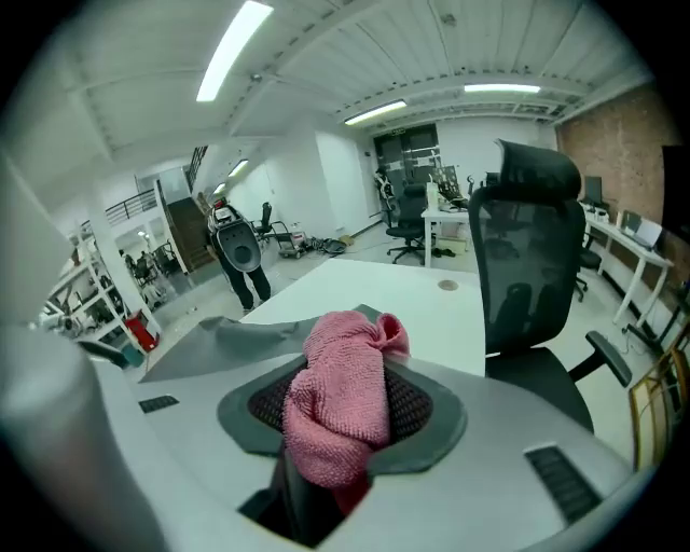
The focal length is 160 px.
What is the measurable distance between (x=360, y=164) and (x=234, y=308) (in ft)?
14.085

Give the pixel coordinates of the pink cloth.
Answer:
(337,401)

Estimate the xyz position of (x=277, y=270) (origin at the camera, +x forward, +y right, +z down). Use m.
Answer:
(2.985, -1.224, -0.056)

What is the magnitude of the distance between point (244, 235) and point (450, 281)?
159.8 centimetres

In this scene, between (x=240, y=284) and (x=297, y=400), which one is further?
(x=240, y=284)

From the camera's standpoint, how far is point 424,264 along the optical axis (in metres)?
2.084

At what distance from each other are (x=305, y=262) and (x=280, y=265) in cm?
54.2

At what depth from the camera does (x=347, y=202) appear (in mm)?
3561

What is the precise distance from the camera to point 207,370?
0.191 metres

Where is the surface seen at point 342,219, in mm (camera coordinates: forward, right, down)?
(3485, 9, -1181)

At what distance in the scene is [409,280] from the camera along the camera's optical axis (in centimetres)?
48.9

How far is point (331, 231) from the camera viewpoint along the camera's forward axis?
3.436m

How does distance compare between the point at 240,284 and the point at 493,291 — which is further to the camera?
the point at 240,284

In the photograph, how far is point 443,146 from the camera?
123.53 inches

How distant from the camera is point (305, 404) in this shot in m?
0.069

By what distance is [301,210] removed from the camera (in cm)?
366.7

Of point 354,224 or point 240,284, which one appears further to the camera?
point 354,224

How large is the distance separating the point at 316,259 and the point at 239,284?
65.59 inches
